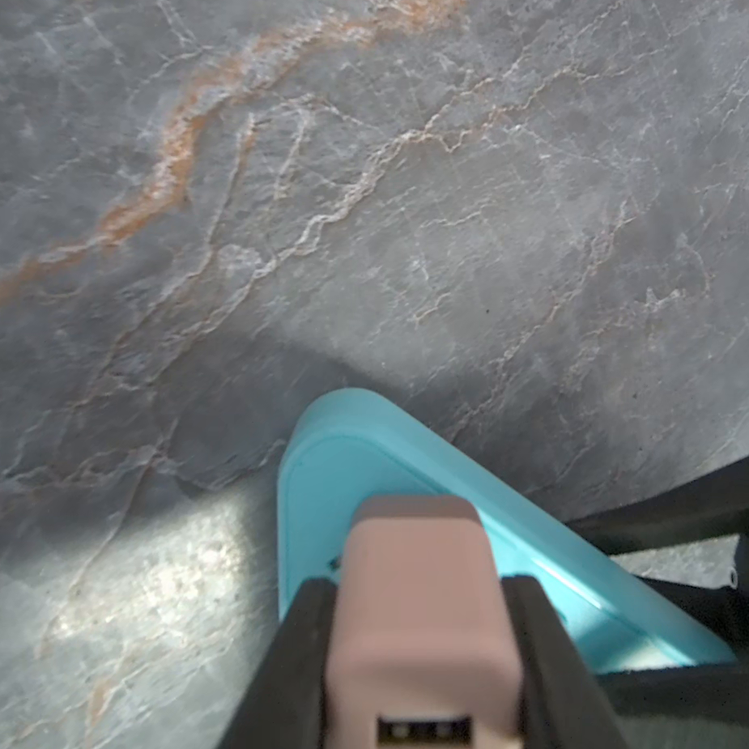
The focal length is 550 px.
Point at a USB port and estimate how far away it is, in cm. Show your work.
Position in the image: (397, 732)
Edges: (376, 731), (471, 731)
Size in the image = 471 - 376 = 95 px
True size ~ 1.2 cm
Distance = focal length * true size / size in the image = 550 * 1.2 / 95 = 6.9 cm
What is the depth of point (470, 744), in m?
0.07
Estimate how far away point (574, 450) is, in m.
0.18
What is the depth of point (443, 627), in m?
0.07
